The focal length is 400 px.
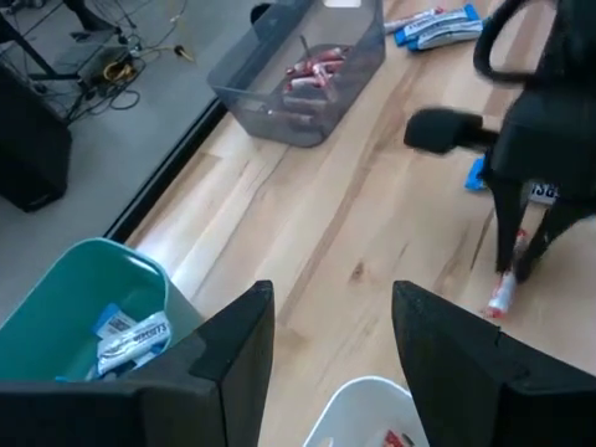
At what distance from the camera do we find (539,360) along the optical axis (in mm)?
64

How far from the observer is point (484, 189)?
0.342m

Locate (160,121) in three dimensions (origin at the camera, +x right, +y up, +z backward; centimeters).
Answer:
(-78.4, 58.5, -229.8)

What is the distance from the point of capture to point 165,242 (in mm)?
444

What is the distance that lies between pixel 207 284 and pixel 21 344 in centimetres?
16.6

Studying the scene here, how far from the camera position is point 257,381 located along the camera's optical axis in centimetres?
8.3

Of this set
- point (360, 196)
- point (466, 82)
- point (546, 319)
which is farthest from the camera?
point (466, 82)

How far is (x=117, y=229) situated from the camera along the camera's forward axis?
1.518ft

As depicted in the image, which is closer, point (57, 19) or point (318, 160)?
point (318, 160)

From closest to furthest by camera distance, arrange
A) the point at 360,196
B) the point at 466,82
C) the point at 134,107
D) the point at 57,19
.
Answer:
the point at 360,196, the point at 466,82, the point at 134,107, the point at 57,19

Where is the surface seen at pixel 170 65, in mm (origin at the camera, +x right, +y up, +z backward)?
(-845, 1050, -2668)

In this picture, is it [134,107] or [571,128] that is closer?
[571,128]

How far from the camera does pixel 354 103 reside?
0.465 m

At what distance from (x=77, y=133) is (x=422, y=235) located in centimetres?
276.6

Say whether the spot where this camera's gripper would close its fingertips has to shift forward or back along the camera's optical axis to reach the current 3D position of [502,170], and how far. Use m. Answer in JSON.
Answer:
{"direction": "forward", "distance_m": 0.100}

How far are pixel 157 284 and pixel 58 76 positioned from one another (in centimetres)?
321.5

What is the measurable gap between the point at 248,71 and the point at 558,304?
1.355 feet

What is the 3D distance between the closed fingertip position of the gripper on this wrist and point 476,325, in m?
0.040

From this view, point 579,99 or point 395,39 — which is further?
point 395,39

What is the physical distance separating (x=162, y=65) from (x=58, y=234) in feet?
4.447

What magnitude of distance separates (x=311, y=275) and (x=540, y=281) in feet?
0.578

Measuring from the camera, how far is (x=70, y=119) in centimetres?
269.6

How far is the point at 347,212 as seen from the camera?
38.0 centimetres

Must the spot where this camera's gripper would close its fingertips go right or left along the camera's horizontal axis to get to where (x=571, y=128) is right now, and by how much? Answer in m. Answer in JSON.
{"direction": "right", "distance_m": 0.116}

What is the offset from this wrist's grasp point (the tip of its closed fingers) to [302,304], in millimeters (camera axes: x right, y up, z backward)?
(-6, -49, -232)

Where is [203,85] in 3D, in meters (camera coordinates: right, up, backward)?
(-0.557, 0.811, -2.359)

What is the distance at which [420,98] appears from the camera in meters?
0.433
